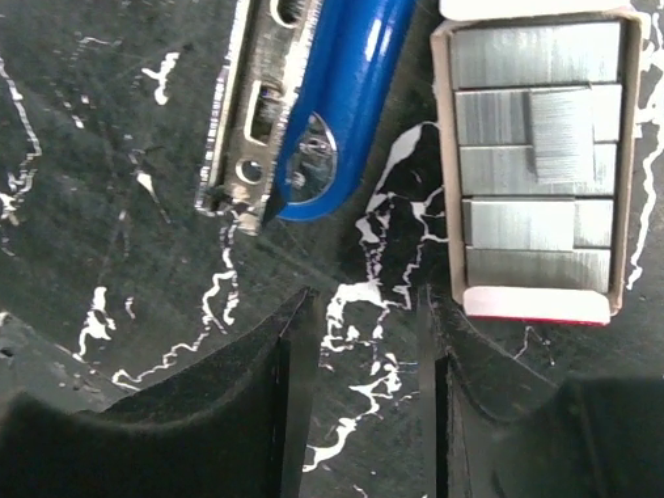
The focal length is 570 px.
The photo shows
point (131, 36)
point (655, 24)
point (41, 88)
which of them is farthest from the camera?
point (41, 88)

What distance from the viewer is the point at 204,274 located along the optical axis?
0.188m

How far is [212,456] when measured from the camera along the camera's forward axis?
0.233 feet

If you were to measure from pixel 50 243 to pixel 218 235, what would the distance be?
0.228 ft

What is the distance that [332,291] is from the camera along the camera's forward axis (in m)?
0.173

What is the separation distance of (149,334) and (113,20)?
10.9 cm

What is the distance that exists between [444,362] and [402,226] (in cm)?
6.3

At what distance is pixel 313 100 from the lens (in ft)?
0.398

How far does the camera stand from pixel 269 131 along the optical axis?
116 mm

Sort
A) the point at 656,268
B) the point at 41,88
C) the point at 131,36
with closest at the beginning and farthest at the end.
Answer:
1. the point at 656,268
2. the point at 131,36
3. the point at 41,88

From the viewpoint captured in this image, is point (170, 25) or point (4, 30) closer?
point (170, 25)

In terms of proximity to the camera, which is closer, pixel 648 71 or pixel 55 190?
pixel 648 71

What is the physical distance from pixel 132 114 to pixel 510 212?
11.0cm

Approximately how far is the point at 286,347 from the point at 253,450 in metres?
0.027

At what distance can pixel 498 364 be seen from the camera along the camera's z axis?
3.56 inches

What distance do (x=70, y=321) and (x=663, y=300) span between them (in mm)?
204

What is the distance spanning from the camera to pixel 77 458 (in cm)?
4.8

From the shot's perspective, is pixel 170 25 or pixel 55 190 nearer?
pixel 170 25

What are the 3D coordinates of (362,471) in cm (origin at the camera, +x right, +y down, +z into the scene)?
(1.2, 8.1, 20.9)

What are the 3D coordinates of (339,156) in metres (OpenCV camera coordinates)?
(0.002, -0.023, 0.140)

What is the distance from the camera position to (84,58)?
0.164m

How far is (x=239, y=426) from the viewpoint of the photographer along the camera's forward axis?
82mm

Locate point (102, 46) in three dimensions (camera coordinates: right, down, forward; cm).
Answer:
(-6.2, -5.5, 16.0)
